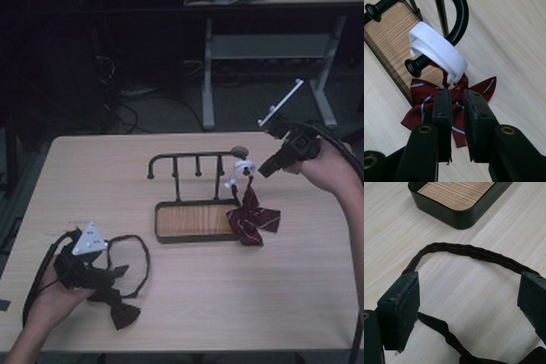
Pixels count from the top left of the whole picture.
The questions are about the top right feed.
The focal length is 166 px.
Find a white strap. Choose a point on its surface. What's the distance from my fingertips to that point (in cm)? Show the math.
Where the fingertips would meet: pixel (453, 100), depth ≈ 11.2 cm
White strap: pixel (438, 47), depth ≈ 9.7 cm
Ahead = object depth − fingertip depth = 9.7 − 11.2 = -1.5 cm
Right of the fingertips ≈ -1.0 cm
Down from the fingertips ≈ -3.2 cm
Distance = √(ahead² + right² + down²) = √((-1.5)² + (-1.0)² + (-3.2)²) = 3.7 cm
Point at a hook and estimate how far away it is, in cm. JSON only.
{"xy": [462, 19], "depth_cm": 10.1}
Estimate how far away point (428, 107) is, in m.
0.250
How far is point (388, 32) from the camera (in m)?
0.299
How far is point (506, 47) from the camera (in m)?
0.294
